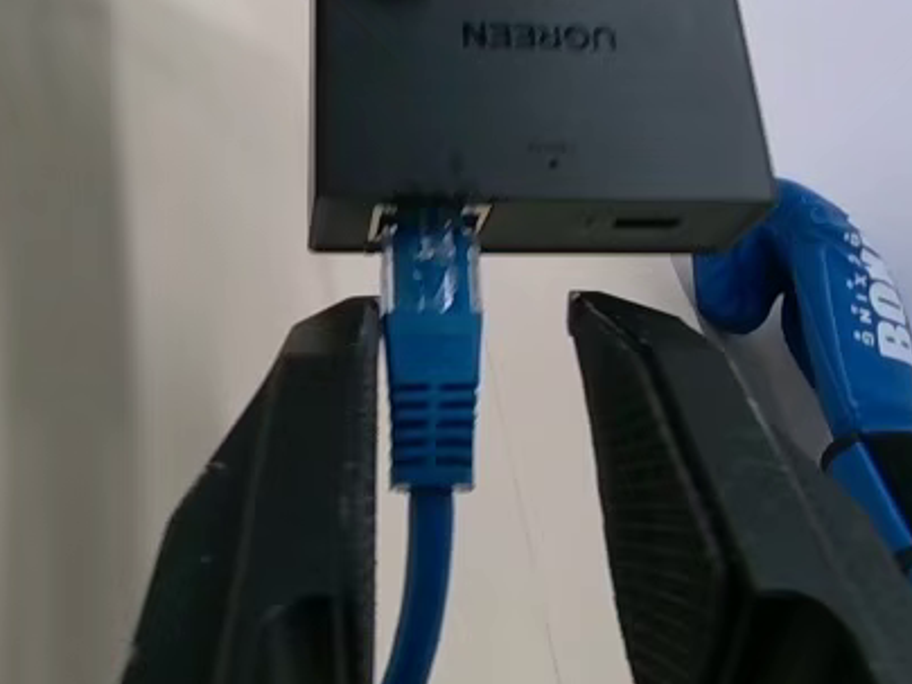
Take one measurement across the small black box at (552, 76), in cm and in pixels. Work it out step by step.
Real span ≈ 5.7 cm
Edge pixels: (314, 76), (750, 76)
Span in the image = 750 - 314 = 436 px
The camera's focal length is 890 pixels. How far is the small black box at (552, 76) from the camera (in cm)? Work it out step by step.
Distance from the camera = focal length · real span / span in the image = 890 · 5.7 / 436 = 11.6 cm
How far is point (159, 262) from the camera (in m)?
0.238
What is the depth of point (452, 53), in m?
0.115
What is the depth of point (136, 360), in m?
0.218
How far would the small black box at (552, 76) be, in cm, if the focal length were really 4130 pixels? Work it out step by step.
Distance from the camera = focal length · real span / span in the image = 4130 · 5.7 / 436 = 54.0 cm
